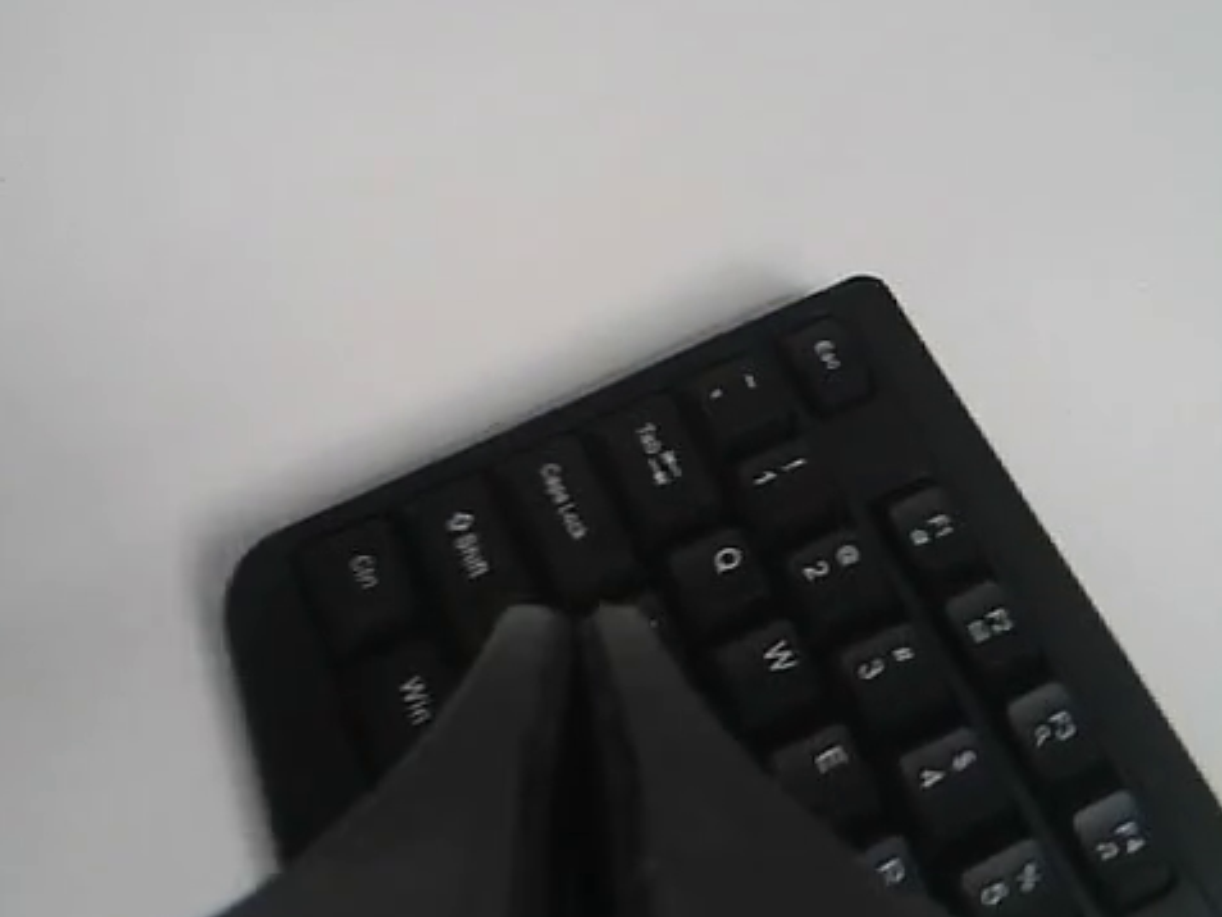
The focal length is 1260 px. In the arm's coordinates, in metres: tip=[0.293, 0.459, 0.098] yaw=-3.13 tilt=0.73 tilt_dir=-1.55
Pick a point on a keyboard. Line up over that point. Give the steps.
Keyboard: at (892, 616)
Where the gripper would land: (558, 832)
Gap right in the picture ≈ 0.057 m
Gap up in the picture ≈ 0.035 m
Picture right, in the arm's axes = (cos(yaw), sin(yaw)) = (cos(-3.13), sin(-3.13)) = (-1.000, -0.012)
Picture up, in the arm's axes = (-sin(yaw), cos(yaw)) = (0.012, -1.000)
Move = gap right × picture right + gap up × picture up = 0.057 × (-1.000, -0.012) + 0.035 × (0.012, -1.000) = (-0.057, -0.036) m
Goal = tip + move = (0.293, 0.459) + (-0.057, -0.036) = (0.236, 0.423) m
Length of the move = √((-0.057)² + (-0.036)²) = 0.067 m
Lined up already (within 0.02 m)? 0.067 ≥ 0.02, so no
